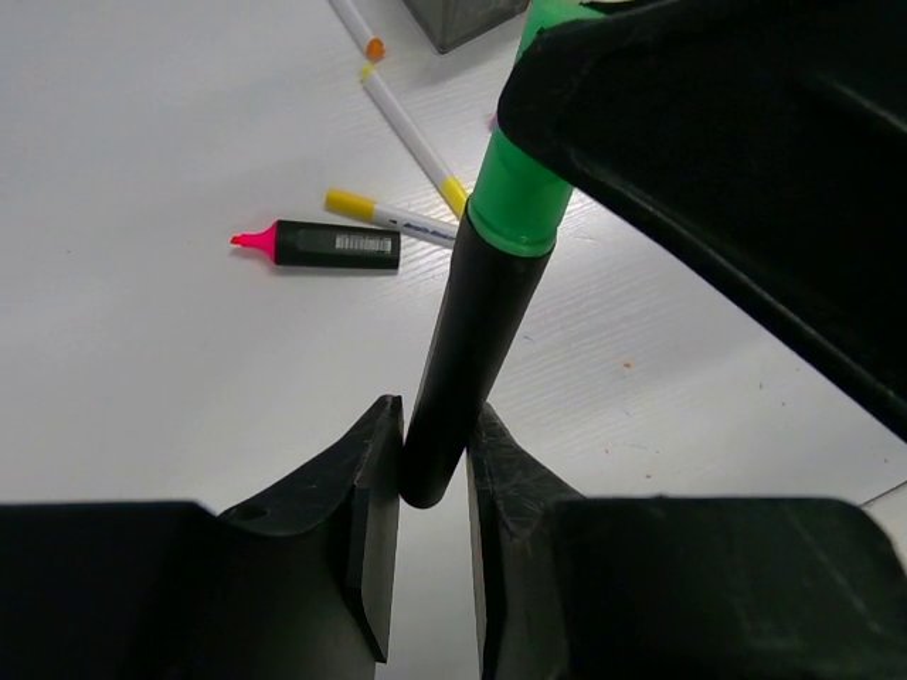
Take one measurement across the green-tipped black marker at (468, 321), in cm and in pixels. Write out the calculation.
True span ≈ 1.5 cm
Endpoints: (441, 312), (513, 337)
Apparent span = √((513 - 441)² + (337 - 312)²) = 76 px
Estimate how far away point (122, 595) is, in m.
0.035
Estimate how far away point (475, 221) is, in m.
0.092
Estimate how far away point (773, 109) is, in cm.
6.1
